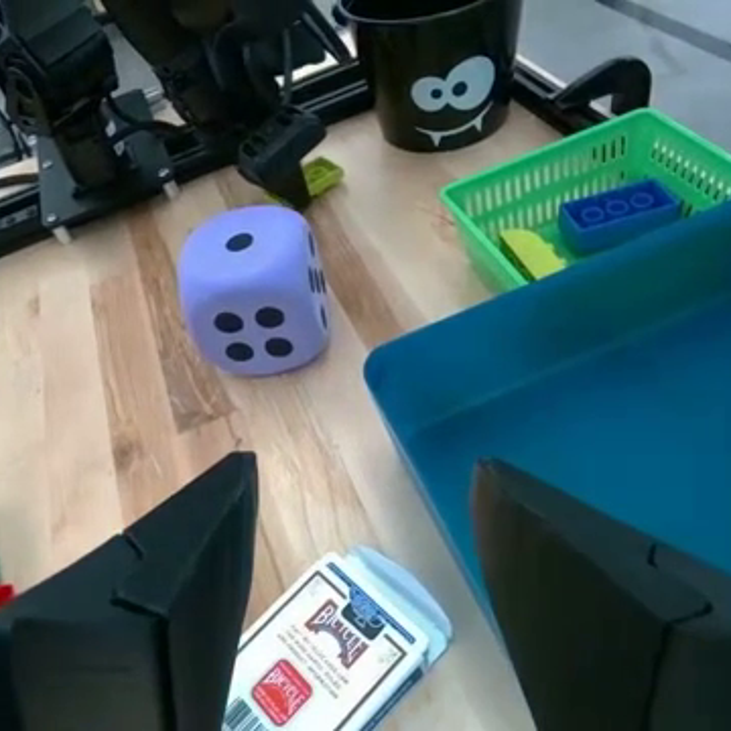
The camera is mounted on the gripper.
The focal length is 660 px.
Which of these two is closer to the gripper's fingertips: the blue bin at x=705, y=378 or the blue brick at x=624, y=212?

the blue bin

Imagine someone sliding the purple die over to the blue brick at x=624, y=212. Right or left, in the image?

right

